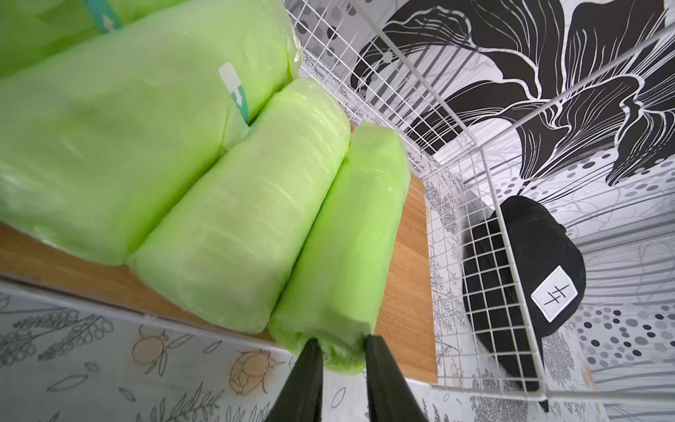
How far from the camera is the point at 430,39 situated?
270mm

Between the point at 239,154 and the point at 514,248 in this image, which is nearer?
the point at 239,154

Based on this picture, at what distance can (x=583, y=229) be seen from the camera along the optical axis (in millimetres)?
552

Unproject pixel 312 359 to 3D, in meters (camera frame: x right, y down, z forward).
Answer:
(-0.010, 0.046, 0.079)

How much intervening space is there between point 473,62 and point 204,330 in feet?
1.177

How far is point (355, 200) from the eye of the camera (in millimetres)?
130

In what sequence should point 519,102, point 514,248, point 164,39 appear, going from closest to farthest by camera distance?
point 164,39, point 514,248, point 519,102

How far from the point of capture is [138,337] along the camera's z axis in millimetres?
98

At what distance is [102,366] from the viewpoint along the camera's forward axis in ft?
0.293

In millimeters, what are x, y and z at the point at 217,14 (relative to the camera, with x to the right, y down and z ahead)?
(-56, -84, 107)

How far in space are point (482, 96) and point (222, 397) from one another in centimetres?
39.2

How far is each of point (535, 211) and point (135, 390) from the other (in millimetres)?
397

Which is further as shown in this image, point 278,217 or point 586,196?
point 586,196

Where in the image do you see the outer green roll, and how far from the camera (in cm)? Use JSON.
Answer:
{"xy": [343, 234], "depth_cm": 11.6}

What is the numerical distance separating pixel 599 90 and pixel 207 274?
47.7 centimetres

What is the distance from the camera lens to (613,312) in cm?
52.3

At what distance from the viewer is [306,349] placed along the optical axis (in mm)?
84

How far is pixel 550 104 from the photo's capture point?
25.1cm
